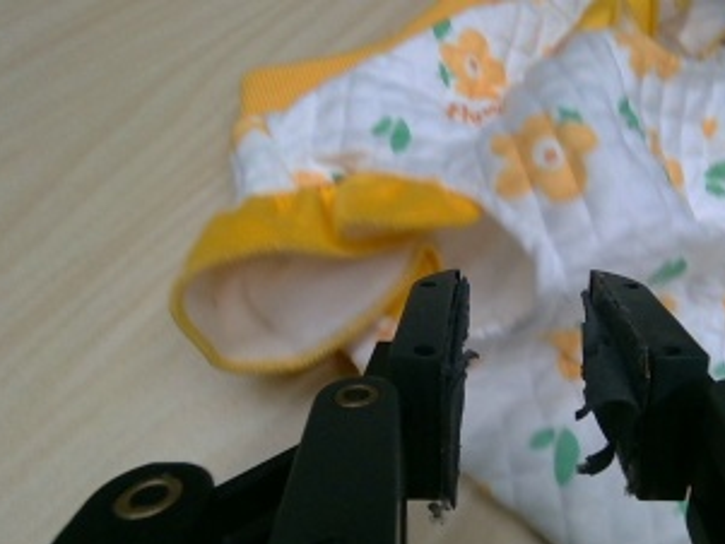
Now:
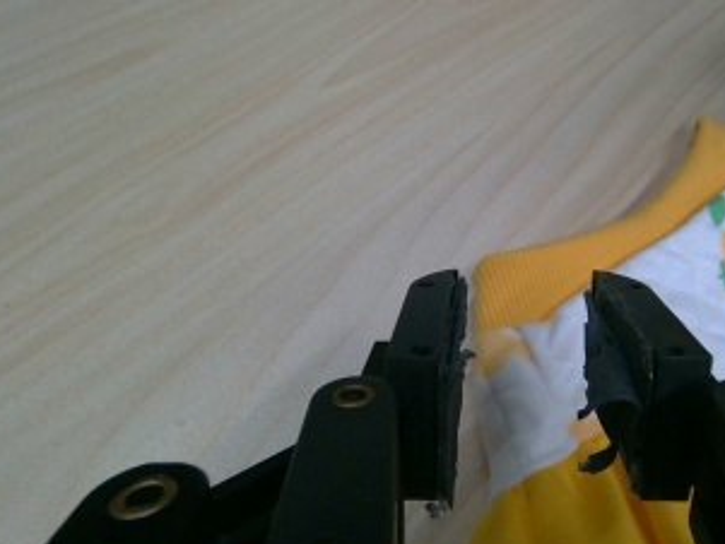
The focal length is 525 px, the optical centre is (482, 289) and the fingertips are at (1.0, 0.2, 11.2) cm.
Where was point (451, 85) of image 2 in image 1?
out of view
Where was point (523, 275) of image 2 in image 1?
[274, 81]
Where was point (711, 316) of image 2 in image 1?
[428, 102]
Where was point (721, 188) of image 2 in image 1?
[448, 13]
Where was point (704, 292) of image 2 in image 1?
[424, 87]
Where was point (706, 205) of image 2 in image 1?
[431, 24]
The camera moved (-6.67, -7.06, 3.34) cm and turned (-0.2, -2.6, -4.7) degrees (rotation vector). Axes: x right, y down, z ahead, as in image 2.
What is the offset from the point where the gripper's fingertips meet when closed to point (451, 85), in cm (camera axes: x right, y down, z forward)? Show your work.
In image 1: out of view, so can't triangulate
Estimated depth ~ 19.6 cm
Right of the camera = (x - centre x) * depth / focal length = (451 - 482) * 19.6 / 525 = -1.2 cm
Down from the camera = (y - centre y) * depth / focal length = (85 - 289) * 19.6 / 525 = -7.6 cm
From the fingertips = (right, down, depth) - fingertips = (-1.2, -7.6, 19.6) - (1.0, 0.2, 11.2) = (-2.2, -7.8, 8.4) cm
Between the fingers? no
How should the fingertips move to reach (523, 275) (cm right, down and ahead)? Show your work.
In image 1: (274, 81)
Lens distortion: small
Corrected for the turn = (274, 81) rotated by (0.2, 2.6, 4.7) degrees = (318, 67)
Shift in y = 67 - 275 = -208 px
Pixels from centre = 67 - 289 = -222 px
Depth = (focal length * move down - pixels from centre * move ahead) / shift = (525 * (-7.06) - (-222) * 3.34) / (-208) = (-3706.5 - (-741.48)) / (-208) = -2965.02 / (-208) = 14.3 cm
Right of the camera = (x - centre x) * depth / focal length = (523 - 482) * 14.3 / 525 = 1.1 cm
Down from the camera = (y - centre y) * depth / focal length = (275 - 289) * 14.3 / 525 = -0.4 cm
From the fingertips = (right, down, depth) - fingertips = (1.1, -0.4, 14.3) - (1.0, 0.2, 11.2) = (0.1, -0.6, 3.1) cm
Between the fingers? no
